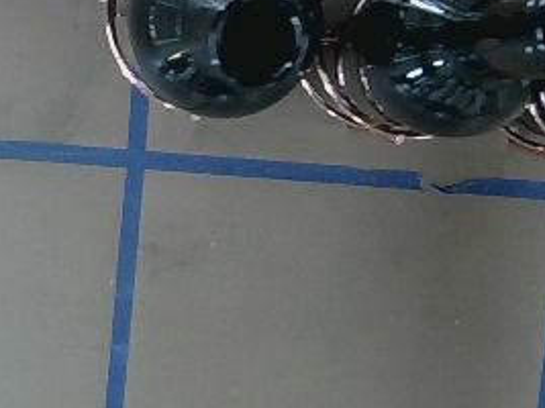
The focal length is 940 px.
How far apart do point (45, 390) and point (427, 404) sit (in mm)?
211

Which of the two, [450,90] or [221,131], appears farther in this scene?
[221,131]

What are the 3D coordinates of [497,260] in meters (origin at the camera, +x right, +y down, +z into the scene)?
(0.122, 0.031, 0.532)

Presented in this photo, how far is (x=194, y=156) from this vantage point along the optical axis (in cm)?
50.3

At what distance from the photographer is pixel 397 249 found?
0.52 meters

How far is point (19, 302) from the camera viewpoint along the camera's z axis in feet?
1.64

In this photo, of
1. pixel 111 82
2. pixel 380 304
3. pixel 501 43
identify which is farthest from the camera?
pixel 380 304

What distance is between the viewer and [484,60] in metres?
0.32

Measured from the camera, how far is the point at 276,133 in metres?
0.51

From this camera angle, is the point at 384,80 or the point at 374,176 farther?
the point at 374,176

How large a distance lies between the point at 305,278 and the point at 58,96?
16.5cm

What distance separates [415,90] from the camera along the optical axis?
0.35 m

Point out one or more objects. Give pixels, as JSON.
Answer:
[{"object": "bottle mouths", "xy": [256, 31]}]

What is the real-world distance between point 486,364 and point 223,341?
147 millimetres

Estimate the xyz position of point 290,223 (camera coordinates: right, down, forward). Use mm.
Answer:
(10, 10, 515)

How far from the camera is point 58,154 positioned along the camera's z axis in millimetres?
494

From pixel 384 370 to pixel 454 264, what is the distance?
70mm

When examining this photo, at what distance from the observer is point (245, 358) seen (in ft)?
1.71
